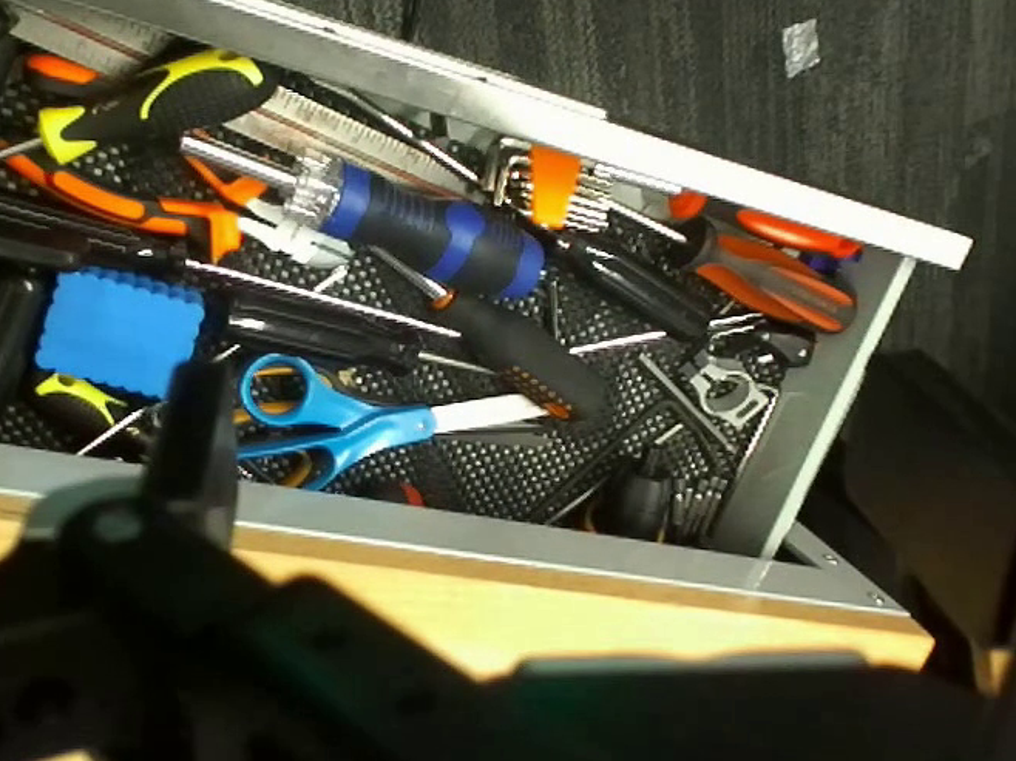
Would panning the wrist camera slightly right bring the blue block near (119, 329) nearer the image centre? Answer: no
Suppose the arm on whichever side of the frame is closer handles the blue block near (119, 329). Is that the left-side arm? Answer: yes
